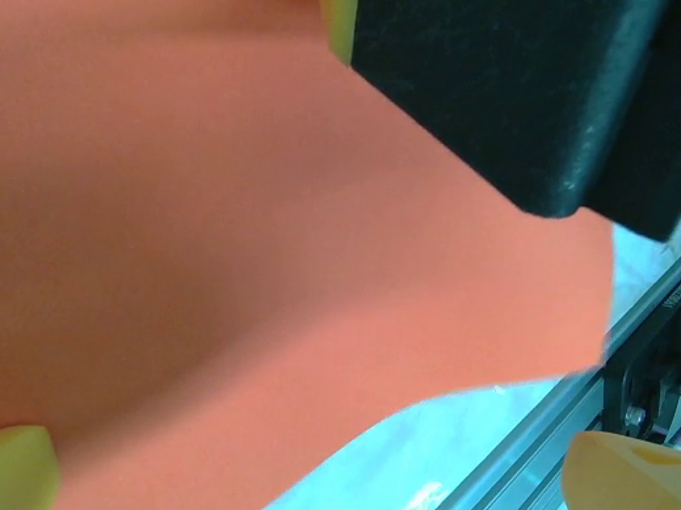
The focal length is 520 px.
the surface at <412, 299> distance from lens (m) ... 0.155
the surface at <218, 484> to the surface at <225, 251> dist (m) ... 0.056
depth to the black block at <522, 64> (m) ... 0.052
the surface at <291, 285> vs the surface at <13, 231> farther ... surface at <291, 285>
